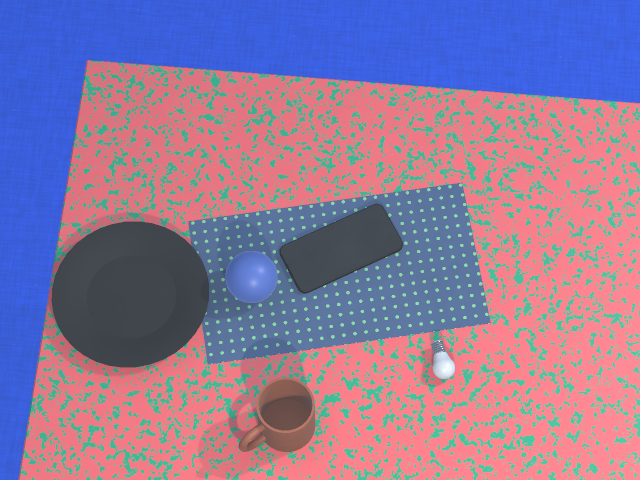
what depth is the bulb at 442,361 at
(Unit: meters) 2.32
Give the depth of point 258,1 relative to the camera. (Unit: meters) 3.39
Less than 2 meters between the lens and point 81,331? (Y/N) N
